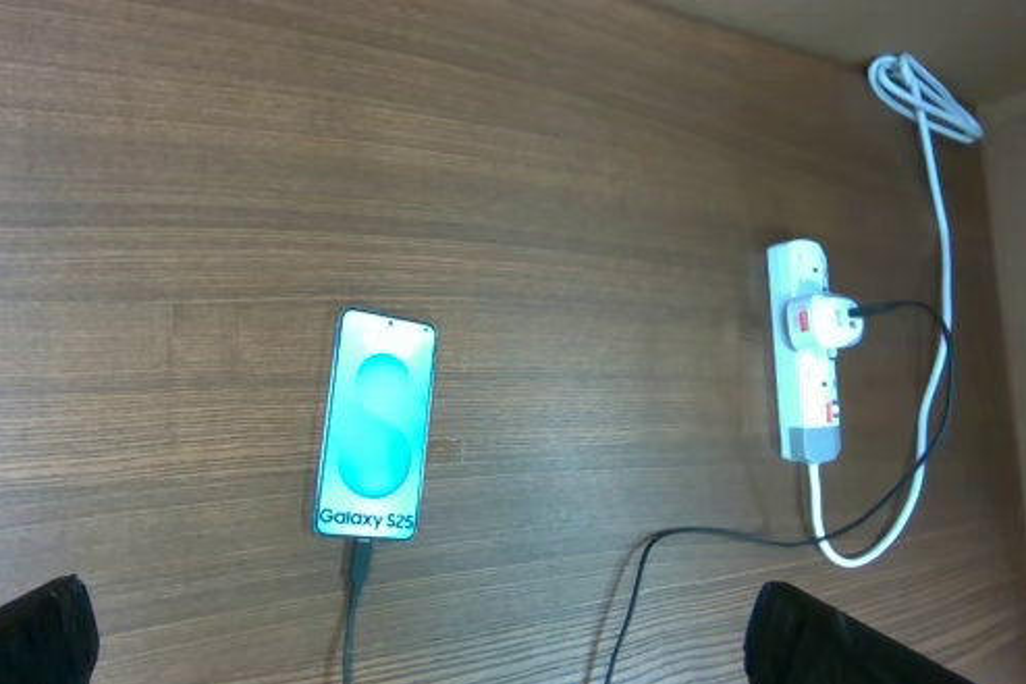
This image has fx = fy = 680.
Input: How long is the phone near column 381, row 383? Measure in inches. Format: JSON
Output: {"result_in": 5.7}
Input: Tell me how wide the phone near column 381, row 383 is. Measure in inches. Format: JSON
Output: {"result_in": 2.7}
